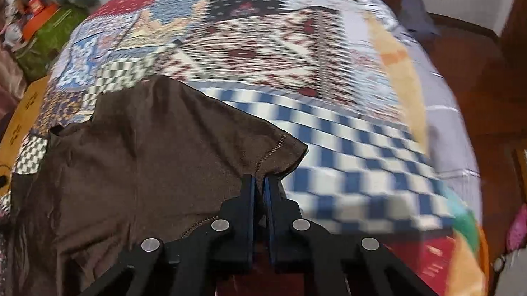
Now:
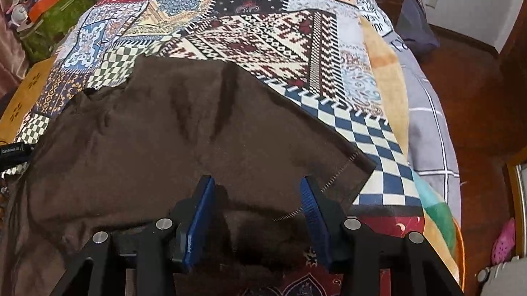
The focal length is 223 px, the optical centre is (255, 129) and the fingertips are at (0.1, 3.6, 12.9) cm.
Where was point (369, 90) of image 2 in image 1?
[385, 93]
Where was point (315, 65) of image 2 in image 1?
[323, 68]
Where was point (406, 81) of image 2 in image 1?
[420, 79]
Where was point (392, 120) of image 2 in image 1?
[412, 126]
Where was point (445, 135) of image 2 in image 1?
[463, 133]
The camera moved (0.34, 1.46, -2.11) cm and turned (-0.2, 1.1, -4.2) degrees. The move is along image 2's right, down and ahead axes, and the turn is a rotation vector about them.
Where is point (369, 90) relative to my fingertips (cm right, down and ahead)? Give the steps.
Match in image 1: (385, 93)
Lens distortion: too large to triangulate
Depth by eye ≈ 21.9 cm
Right of the camera ≈ 12.6 cm
Down from the camera ≈ -4.3 cm
From the fingertips = (right, down, depth) - fingertips = (12.6, -4.3, 21.9) - (0.1, 3.6, 12.9) = (12.5, -7.9, 9.0) cm
Between the fingers? no
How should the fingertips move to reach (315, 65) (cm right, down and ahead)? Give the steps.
Match in image 1: (323, 68)
Lens distortion: small
Without the rotation = (323, 68) rotated by (0.2, -1.1, 4.2) degrees = (323, 72)
Disparity in x = 323 - 315 = 8 px, too small to triangulate
Depth by eye ≈ 25.2 cm
Right of the camera ≈ 7.1 cm
Down from the camera ≈ -7.7 cm
From the fingertips = (right, down, depth) - fingertips = (7.1, -7.7, 25.2) - (0.1, 3.6, 12.9) = (7.0, -11.3, 12.3) cm
Between the fingers? no
